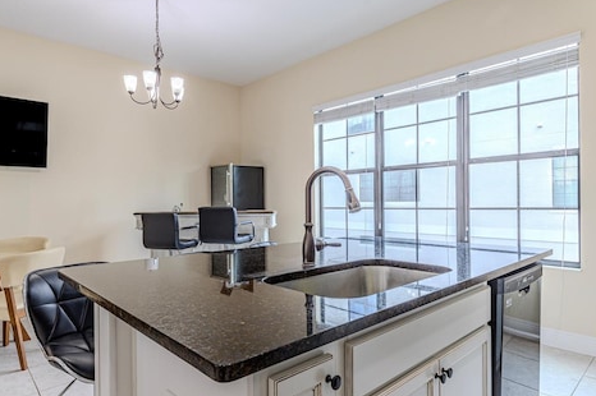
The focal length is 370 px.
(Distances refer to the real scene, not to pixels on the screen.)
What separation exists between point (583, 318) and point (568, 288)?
0.22 metres

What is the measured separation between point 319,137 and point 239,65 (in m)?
1.43

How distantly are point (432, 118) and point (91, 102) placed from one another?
3779 millimetres

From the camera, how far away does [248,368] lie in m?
0.59

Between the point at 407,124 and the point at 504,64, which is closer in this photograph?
the point at 504,64

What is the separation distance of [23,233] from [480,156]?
4.51 m

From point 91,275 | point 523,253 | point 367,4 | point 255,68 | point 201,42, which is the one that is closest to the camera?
point 91,275

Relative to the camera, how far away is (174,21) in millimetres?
3573

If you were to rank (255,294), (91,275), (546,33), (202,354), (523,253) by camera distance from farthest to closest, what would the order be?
(546,33) > (523,253) > (91,275) > (255,294) > (202,354)

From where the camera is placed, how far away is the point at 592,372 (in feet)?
8.00

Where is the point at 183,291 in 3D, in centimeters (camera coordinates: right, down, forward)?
(-33, 27, 103)

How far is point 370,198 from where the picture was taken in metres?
4.15

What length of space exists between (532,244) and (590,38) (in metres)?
1.54

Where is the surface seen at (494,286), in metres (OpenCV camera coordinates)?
(0.72, 0.33, 1.38)

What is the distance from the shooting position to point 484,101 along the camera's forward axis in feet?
10.8

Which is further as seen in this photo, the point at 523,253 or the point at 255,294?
the point at 523,253

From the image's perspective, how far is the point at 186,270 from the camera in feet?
4.45

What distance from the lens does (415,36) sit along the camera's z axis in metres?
3.63

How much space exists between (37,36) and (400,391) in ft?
15.4

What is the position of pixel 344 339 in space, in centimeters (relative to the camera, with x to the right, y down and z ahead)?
(10, 32, 83)

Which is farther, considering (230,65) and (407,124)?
(230,65)

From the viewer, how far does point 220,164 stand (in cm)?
547

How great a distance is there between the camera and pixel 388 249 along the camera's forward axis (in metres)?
1.91
